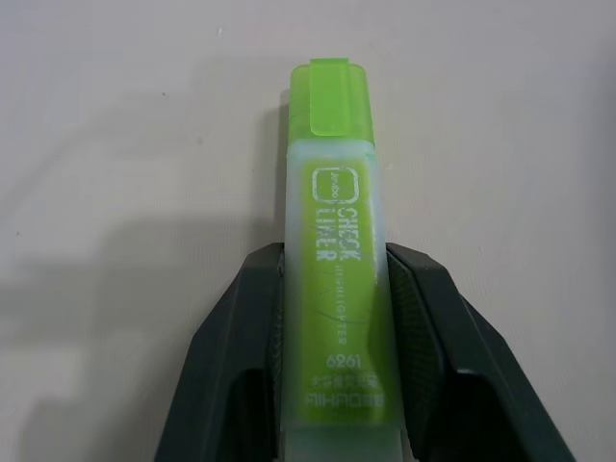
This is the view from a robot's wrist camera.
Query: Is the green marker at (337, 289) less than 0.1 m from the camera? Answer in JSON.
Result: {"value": true}
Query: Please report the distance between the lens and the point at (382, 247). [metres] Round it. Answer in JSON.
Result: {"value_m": 0.09}
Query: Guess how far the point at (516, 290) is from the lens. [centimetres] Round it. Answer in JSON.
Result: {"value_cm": 10}
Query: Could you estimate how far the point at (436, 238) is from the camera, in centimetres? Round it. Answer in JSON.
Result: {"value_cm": 10}
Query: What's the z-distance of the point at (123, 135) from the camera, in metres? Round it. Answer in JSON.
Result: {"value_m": 0.12}
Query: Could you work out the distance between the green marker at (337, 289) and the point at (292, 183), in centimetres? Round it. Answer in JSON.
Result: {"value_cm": 3}
